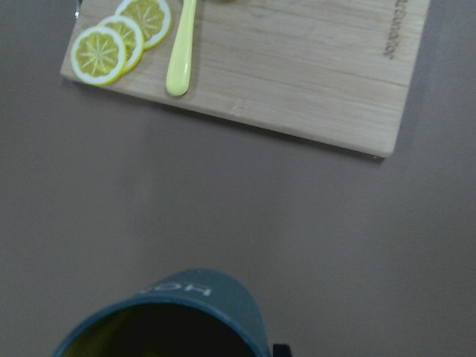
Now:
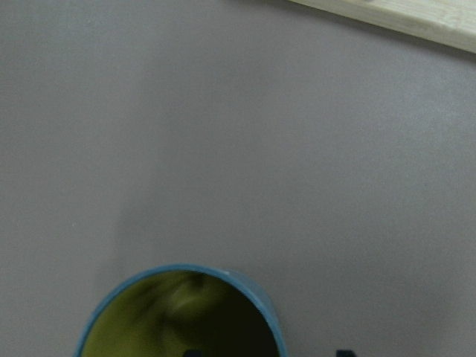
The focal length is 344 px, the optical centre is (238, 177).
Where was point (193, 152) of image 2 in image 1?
[72, 223]
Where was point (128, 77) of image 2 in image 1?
[19, 169]
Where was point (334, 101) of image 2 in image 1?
[166, 175]
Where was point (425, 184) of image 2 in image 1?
[229, 232]
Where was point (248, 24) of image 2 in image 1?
[102, 116]
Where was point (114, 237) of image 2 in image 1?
[27, 290]
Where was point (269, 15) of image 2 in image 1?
[116, 107]
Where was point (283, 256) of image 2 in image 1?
[138, 293]
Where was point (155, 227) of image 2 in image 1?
[52, 281]
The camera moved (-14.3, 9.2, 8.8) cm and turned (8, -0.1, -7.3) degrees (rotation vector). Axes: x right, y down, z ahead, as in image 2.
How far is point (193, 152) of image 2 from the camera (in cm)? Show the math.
Match in image 1: (72, 223)
Lens distortion: small
With the camera's turn undone = (72, 223) rotated by (-8, 0.1, 7.3) degrees = (61, 251)
Shift in x = 61 - 193 = -132 px
Pixels from centre = 61 - 238 = -177 px
Depth = (focal length × move right - pixels from centre × move ahead) / shift = (344 × (-14.3) - (-177) × 8.8) / (-132) = (-4919.2 - (-1557.6)) / (-132) = -3361.6 / (-132) = 25.5 cm
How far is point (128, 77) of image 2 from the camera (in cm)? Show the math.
Match in image 1: (19, 169)
Lens distortion: small
With the camera's turn undone = (19, 169) rotated by (-8, 0.1, 7.3) degrees = (19, 189)
Shift in y = 189 - 77 = 112 px
Pixels from centre = 189 - 177 = 12 px
Depth = (focal length × move down - pixels from centre × move ahead) / shift = (344 × 9.2 - 12 × 8.8) / 112 = (3164.8 - 105.6) / 112 = 3059.2 / 112 = 27.3 cm
